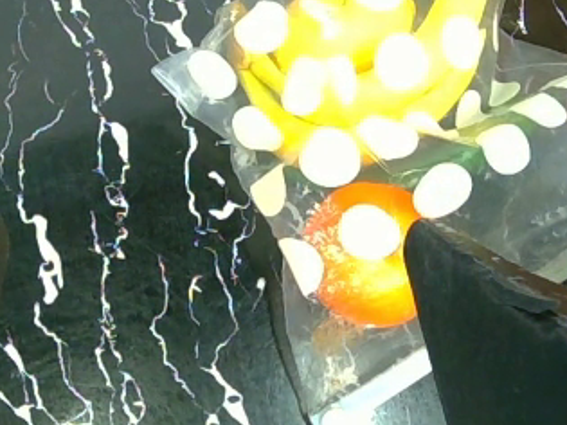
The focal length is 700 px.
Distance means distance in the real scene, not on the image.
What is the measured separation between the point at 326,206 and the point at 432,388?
0.721 ft

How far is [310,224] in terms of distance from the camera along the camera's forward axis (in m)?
0.35

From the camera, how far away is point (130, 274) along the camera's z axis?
1.336 feet

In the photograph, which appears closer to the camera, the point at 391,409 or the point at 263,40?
the point at 263,40

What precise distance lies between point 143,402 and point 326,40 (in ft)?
0.72

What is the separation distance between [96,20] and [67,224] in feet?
0.44

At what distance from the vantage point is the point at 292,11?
1.158ft

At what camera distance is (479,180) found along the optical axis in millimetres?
357

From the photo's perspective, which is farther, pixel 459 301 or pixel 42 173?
pixel 42 173

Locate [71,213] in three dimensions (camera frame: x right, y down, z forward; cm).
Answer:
(-12.7, 0.1, 41.1)

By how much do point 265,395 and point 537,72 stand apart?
25.6cm

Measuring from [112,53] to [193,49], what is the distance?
5.9cm

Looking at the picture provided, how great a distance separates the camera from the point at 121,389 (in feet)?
1.29

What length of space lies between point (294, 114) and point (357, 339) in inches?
5.09

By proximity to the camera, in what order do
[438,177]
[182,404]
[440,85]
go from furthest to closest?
[182,404] → [440,85] → [438,177]

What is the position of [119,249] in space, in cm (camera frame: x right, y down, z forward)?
(-9.7, 2.1, 41.0)

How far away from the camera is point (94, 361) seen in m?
0.40

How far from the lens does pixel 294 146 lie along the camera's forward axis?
0.36m

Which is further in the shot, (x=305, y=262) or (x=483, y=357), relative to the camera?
(x=305, y=262)

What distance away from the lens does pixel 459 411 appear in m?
0.12

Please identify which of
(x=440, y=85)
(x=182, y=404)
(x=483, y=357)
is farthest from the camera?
(x=182, y=404)

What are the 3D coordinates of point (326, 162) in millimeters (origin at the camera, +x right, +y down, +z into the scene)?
(21, -25, 350)

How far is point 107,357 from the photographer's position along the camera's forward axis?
0.40 metres
